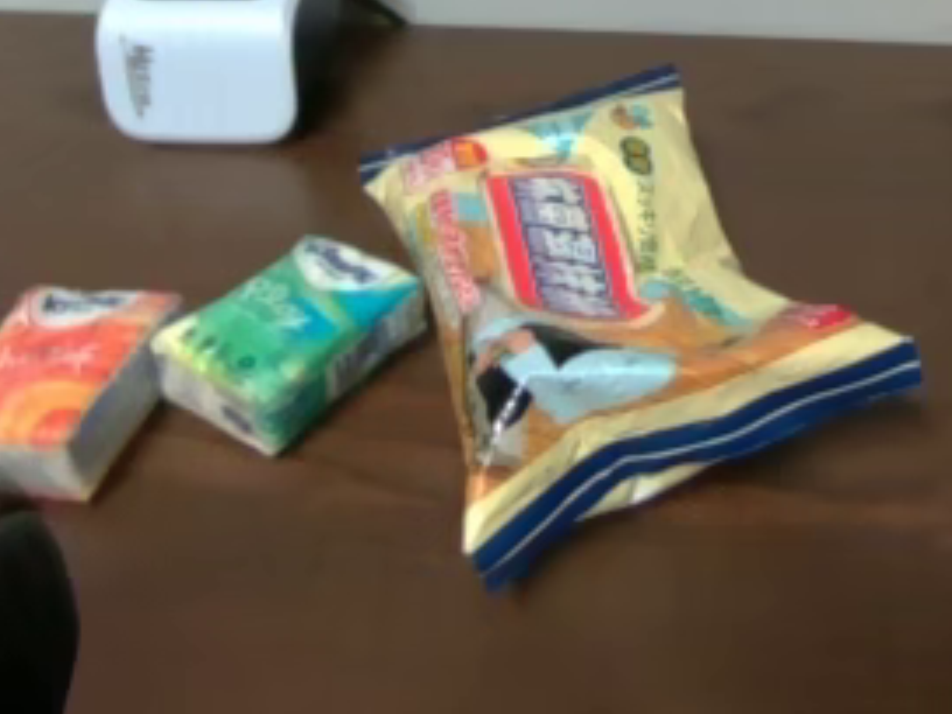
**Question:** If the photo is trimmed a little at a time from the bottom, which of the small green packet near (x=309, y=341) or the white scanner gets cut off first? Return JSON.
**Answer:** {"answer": "the small green packet"}

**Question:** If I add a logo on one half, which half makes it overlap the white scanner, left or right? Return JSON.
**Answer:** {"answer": "left"}

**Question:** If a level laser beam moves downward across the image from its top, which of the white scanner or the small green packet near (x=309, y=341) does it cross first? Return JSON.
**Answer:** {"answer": "the white scanner"}

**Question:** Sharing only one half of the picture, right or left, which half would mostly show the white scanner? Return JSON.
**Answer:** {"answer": "left"}

